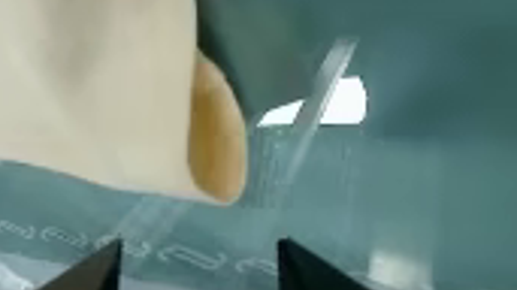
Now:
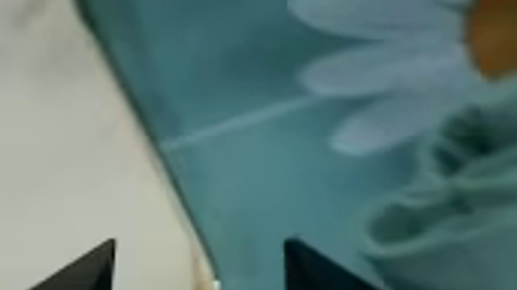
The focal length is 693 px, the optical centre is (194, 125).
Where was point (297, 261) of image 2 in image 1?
on the gripper
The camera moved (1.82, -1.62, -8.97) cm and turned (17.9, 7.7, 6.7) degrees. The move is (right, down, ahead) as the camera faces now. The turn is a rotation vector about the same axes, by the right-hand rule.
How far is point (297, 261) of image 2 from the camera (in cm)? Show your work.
Same point in image 1: it moves with the camera, so can't triangulate
Estimated depth ≈ 17.9 cm
